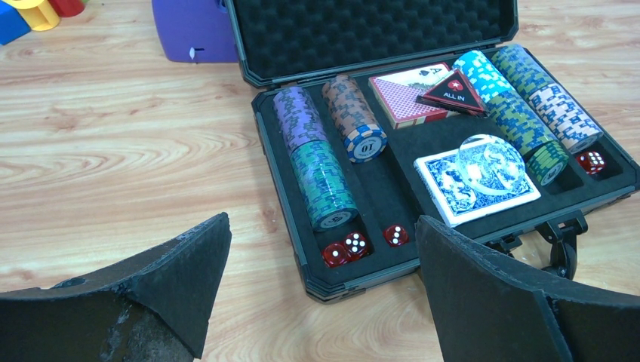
Determine the axial distance between the fingertips and the case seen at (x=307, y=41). Answer in meters.

Looks like 0.257 m.

For the case, what's the left/right correction for the gripper (meters)?

Roughly 0.019 m left for the case.

